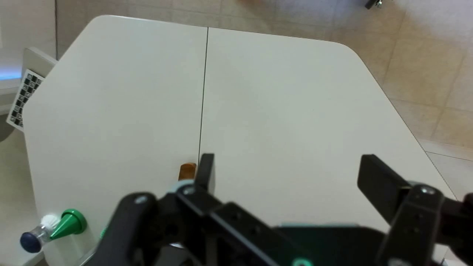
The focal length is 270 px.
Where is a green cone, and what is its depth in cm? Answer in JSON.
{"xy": [72, 224], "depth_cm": 66.1}
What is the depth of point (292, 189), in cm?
49.9
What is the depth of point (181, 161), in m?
0.55
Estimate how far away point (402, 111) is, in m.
1.03
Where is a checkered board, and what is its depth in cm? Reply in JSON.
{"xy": [31, 80], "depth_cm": 87.9}
